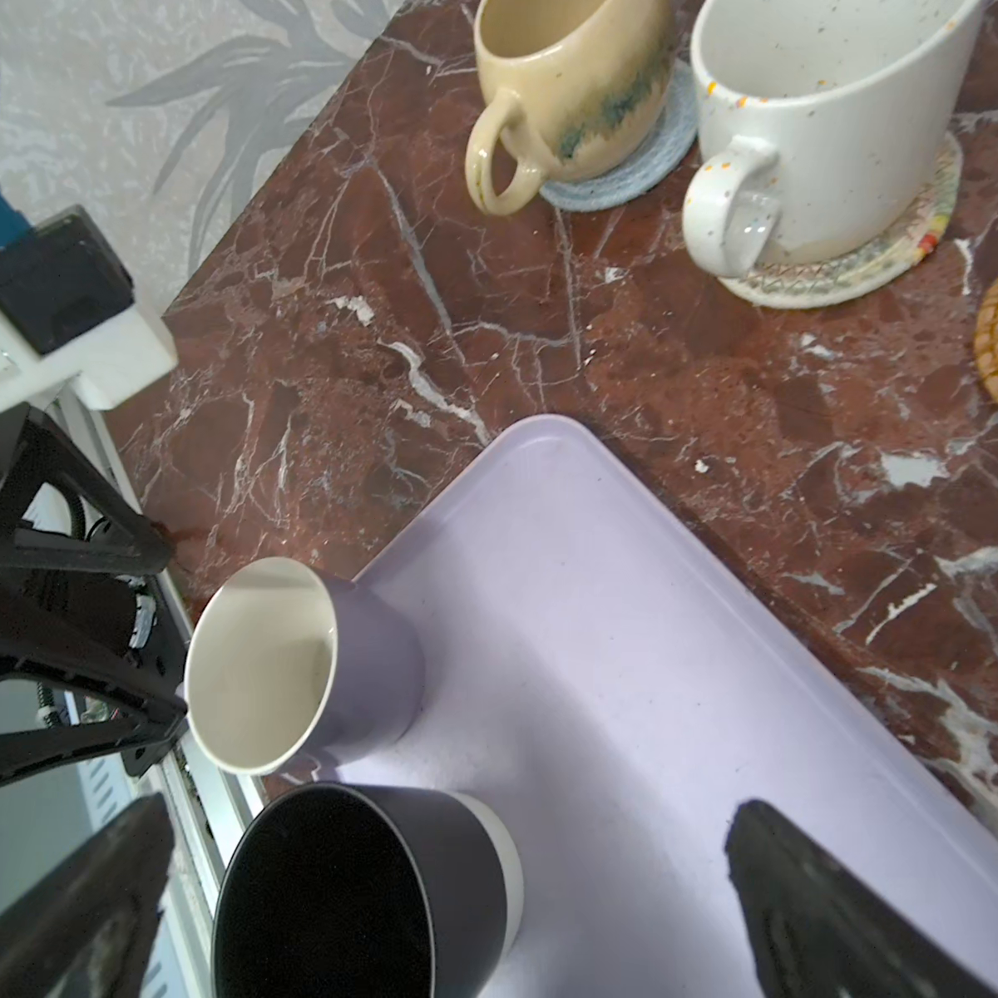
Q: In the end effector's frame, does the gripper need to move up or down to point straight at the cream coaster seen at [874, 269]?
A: up
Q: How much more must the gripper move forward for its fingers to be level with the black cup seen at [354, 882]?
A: 9.0 centimetres
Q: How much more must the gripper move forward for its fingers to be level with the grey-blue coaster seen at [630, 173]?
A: 31.8 centimetres
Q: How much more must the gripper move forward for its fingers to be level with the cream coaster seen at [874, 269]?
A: 20.8 centimetres
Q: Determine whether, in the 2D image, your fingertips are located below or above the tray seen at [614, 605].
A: below
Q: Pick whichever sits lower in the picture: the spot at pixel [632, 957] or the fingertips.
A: the spot at pixel [632, 957]
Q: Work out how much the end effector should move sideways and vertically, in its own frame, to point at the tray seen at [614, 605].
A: right 8.5 centimetres / down 7.4 centimetres
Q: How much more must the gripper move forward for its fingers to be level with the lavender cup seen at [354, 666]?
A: 12.3 centimetres
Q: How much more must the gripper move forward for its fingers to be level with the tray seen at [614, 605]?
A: 15.5 centimetres
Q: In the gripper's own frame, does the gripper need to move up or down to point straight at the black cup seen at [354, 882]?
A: down
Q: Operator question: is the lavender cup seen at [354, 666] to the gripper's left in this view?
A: yep
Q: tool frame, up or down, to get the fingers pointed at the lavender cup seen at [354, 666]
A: down
